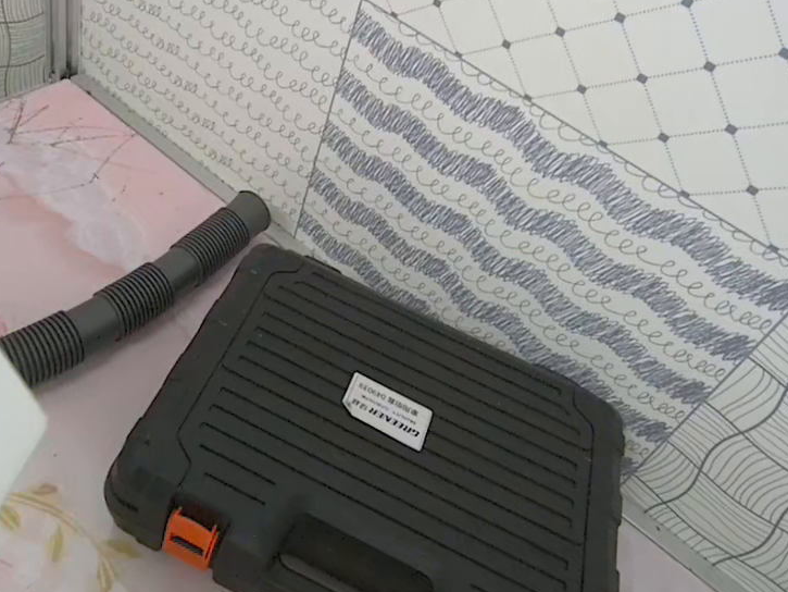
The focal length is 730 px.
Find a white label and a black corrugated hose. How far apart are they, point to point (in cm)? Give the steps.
White label: at (389, 408), depth: about 59.0 cm
Black corrugated hose: at (144, 287), depth: about 66.4 cm
Offset in the image plane: about 23.2 cm
Depth offset = 66.4 - 59.0 = 7.4 cm
Straight-line distance = sqrt(offset in the image plane^2 + depth offset^2) = sqrt(23.2^2 + 7.4^2) = 24.4 cm
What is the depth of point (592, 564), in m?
0.54
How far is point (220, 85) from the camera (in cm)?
81.1
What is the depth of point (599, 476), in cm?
59.3
